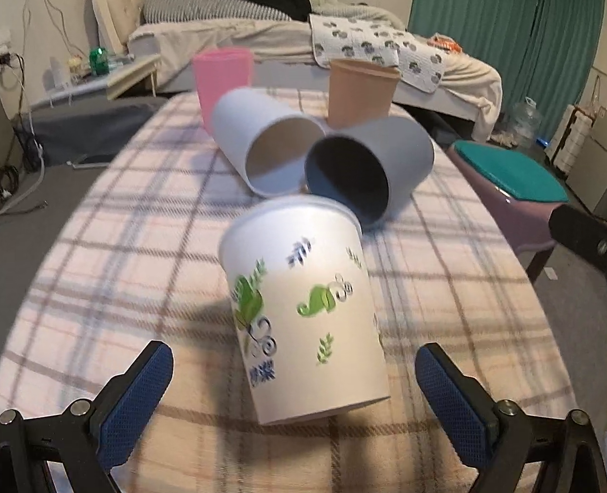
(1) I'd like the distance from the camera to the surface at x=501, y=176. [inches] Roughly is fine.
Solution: About 17 in.
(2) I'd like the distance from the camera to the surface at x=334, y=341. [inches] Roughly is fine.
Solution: About 4 in.
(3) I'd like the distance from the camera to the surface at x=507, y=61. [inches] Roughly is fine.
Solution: About 91 in.
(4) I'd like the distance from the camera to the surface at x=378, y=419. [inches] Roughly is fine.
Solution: About 5 in.
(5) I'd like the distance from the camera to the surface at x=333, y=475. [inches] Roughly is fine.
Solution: About 4 in.
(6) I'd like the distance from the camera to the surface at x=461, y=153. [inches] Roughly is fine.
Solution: About 19 in.
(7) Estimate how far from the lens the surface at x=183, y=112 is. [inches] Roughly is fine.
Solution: About 14 in.
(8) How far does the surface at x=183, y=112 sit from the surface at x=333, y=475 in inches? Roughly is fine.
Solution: About 17 in.
